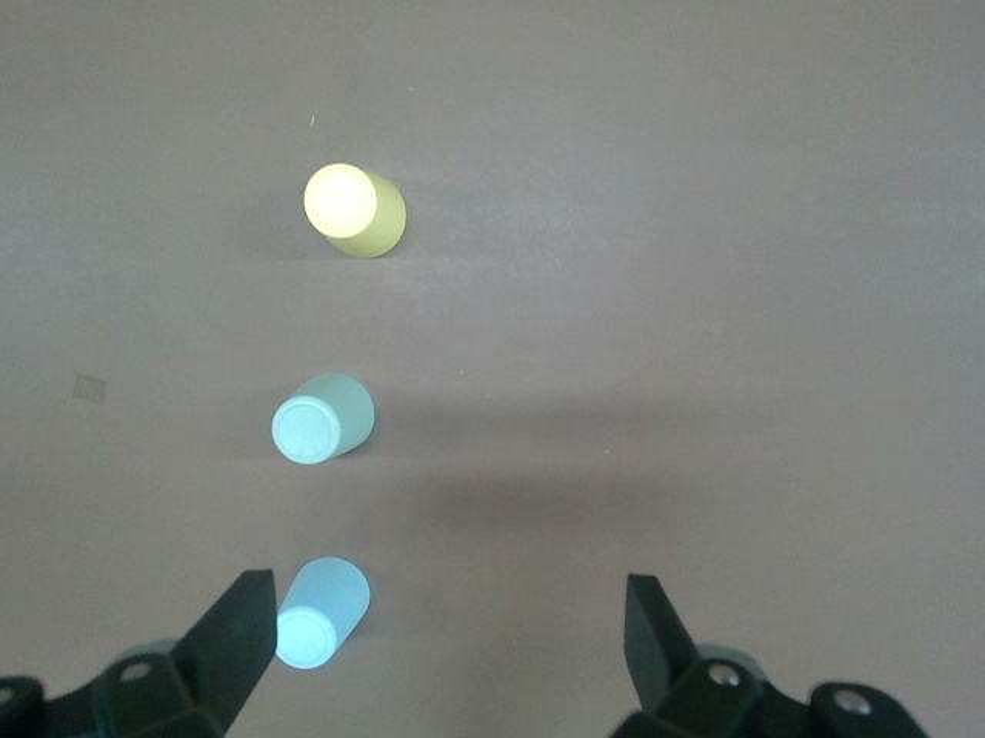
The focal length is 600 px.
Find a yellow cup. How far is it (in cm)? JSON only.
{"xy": [354, 206], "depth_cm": 45.4}
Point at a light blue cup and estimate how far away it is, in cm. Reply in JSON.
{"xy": [323, 422], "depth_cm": 47.1}
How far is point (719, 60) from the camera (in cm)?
51.9
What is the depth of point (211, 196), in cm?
53.9
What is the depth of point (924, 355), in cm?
54.4
